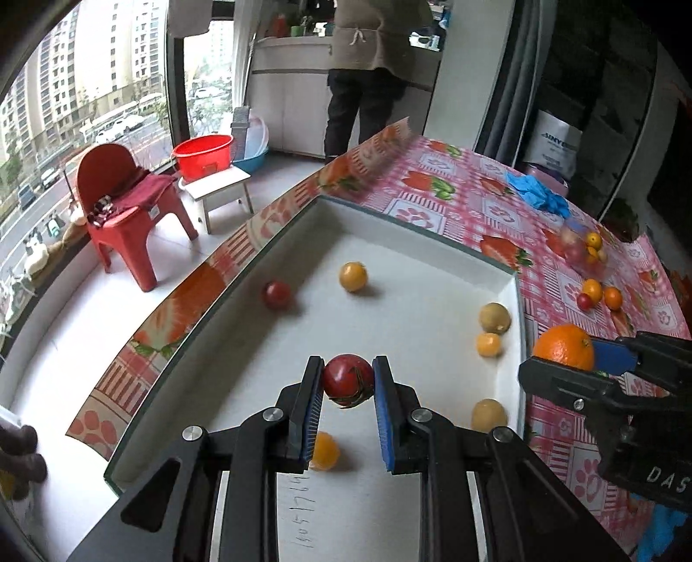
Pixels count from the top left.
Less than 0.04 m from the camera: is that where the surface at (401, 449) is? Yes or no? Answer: no
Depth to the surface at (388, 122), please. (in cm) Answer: 117.6 cm
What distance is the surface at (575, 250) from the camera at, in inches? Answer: 11.4 in
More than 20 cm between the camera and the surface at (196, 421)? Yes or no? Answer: no
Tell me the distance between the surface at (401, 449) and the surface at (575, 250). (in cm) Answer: 40.9 cm
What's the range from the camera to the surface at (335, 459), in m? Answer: 0.125 m
